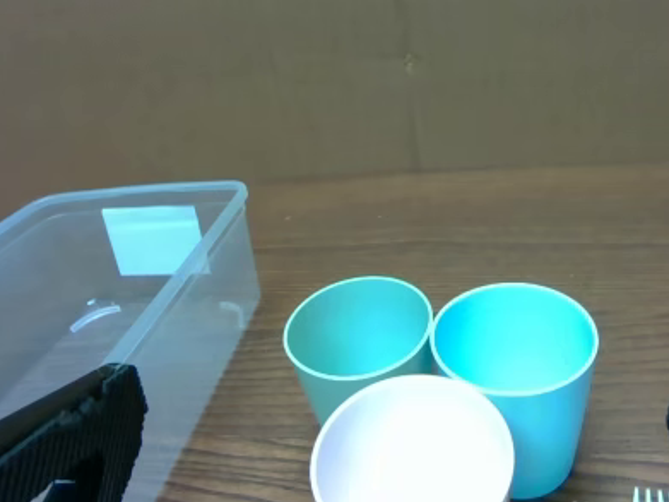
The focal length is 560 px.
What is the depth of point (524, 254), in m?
0.468
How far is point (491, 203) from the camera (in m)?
0.558
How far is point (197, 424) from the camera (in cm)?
34.5
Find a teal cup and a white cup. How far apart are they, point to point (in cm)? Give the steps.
Teal cup: pixel (515, 341), depth ~ 29.6 cm
White cup: pixel (413, 441), depth ~ 22.3 cm
Offset in the image plane ~ 6.0 cm
Depth offset = 29.6 - 22.3 = 7.3 cm
Distance = sqrt(offset in the image plane**2 + depth offset**2) = sqrt(6.0**2 + 7.3**2) = 9.4 cm
